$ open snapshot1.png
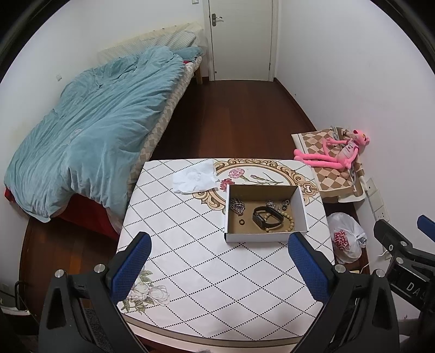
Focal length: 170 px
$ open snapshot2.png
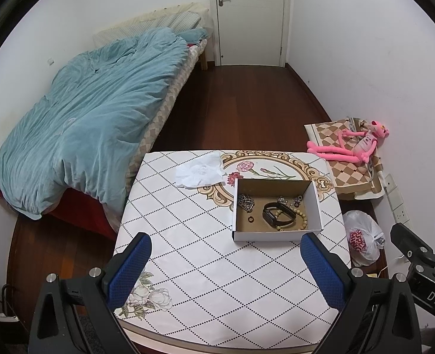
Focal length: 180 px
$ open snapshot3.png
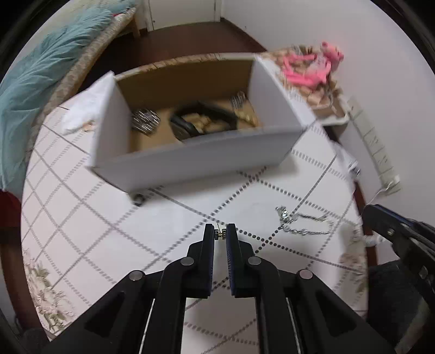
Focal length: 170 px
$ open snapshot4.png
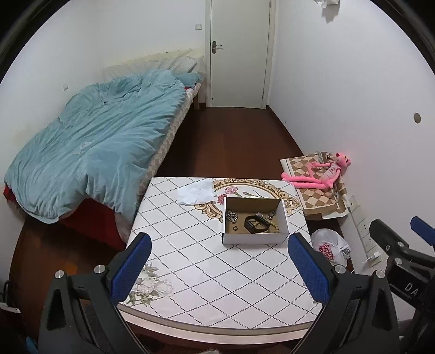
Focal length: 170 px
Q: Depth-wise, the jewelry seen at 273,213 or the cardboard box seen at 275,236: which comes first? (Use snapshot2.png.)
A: The cardboard box
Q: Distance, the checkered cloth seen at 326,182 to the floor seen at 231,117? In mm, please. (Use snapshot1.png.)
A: Around 1041 mm
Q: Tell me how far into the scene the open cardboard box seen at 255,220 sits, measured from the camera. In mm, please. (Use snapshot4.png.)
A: Around 512 mm
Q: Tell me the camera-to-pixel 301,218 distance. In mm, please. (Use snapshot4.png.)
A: Around 518 mm
